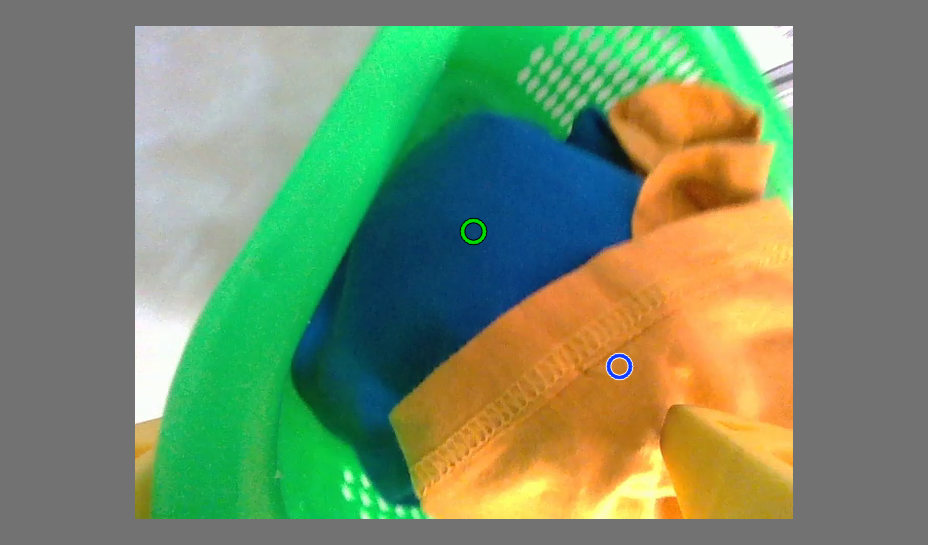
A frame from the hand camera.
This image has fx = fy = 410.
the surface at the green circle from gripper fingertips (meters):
0.060
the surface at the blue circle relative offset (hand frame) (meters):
right: 0.042; up: 0.003; forward: 0.017
